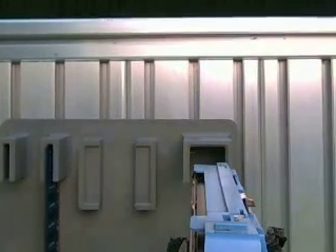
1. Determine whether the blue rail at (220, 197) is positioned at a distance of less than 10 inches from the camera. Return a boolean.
true
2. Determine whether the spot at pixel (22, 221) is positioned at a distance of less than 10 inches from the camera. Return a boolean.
false
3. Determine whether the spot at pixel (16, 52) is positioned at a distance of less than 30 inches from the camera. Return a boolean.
true
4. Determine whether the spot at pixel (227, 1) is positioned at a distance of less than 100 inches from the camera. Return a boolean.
true
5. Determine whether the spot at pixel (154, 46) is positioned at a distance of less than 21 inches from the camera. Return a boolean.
true
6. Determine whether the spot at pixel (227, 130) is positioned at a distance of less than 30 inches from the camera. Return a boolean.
true
